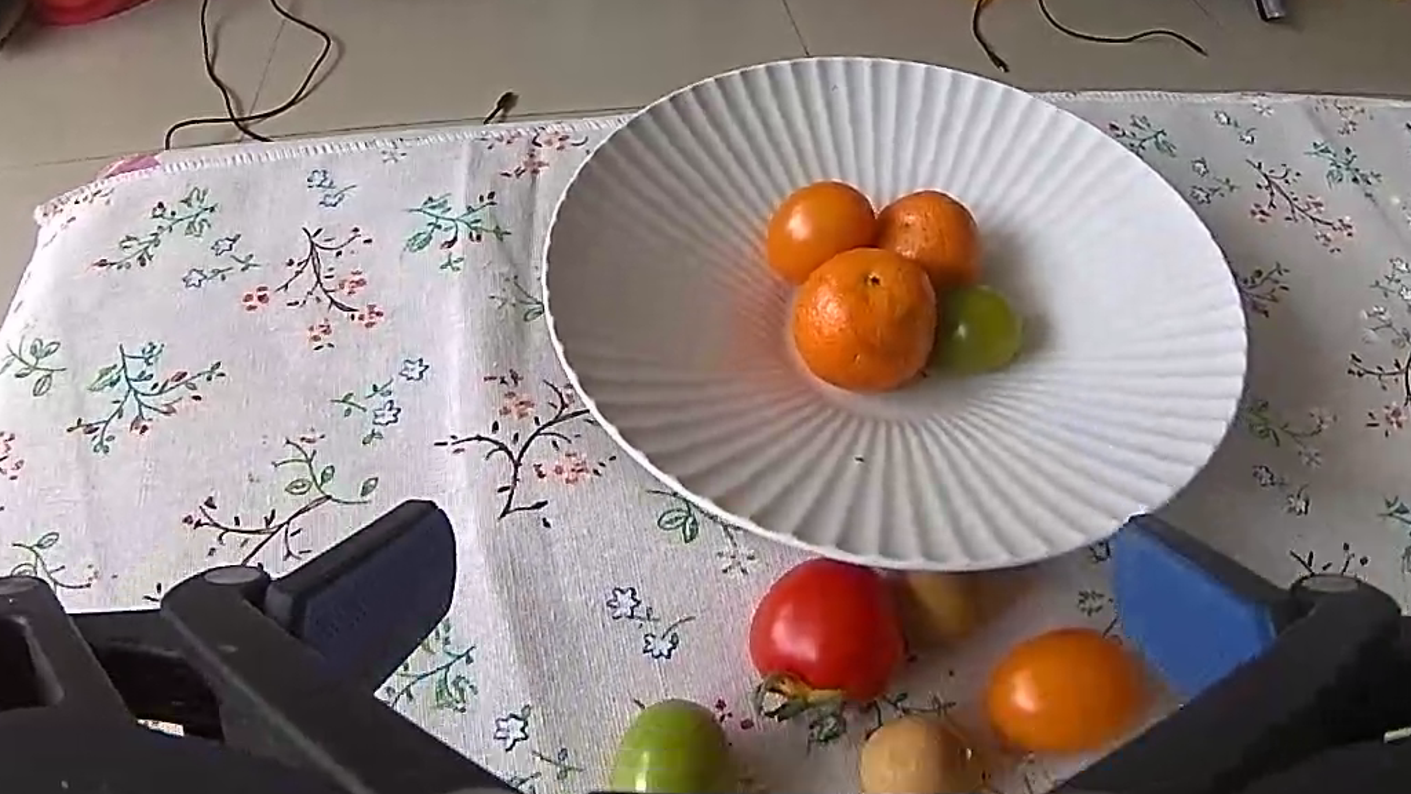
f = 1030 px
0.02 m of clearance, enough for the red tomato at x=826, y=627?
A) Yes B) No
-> B
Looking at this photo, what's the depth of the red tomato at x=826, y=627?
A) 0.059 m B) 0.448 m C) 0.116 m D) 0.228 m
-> D
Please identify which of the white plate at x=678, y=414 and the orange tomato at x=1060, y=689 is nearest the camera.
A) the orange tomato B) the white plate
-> A
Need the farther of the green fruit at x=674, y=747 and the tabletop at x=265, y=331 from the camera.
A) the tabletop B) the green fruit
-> A
